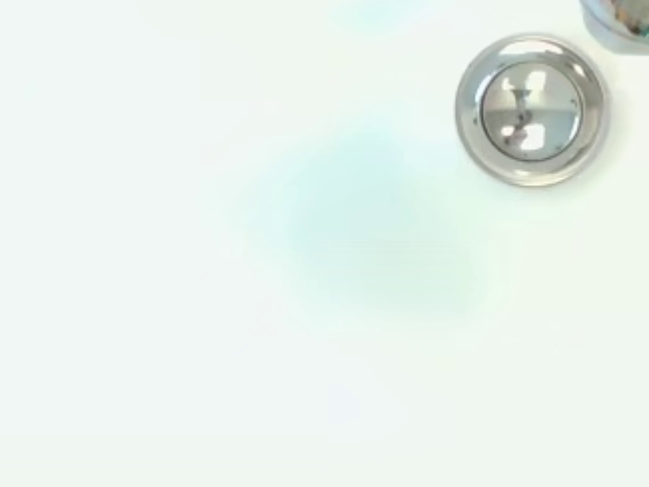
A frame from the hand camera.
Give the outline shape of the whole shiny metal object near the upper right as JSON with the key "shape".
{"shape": "circle"}
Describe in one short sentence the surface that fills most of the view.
It is a smooth, whitish surface with a faint bluish-green tint in places.
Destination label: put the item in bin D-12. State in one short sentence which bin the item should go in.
The item should go in bin D-12.
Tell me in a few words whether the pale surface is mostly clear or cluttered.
Mostly clear
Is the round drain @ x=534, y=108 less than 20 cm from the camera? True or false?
False.
